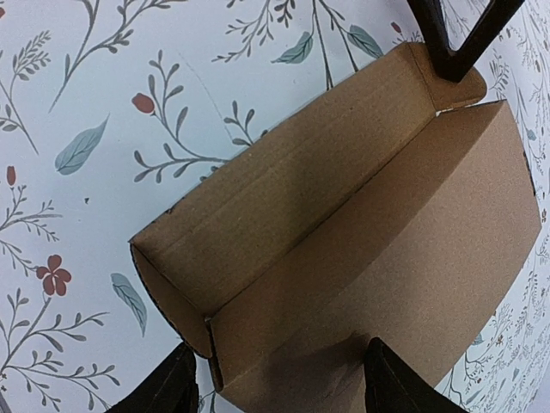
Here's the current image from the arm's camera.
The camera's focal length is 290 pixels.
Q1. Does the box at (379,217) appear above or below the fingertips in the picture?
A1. above

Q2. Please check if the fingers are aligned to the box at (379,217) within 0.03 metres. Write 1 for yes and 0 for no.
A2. 0

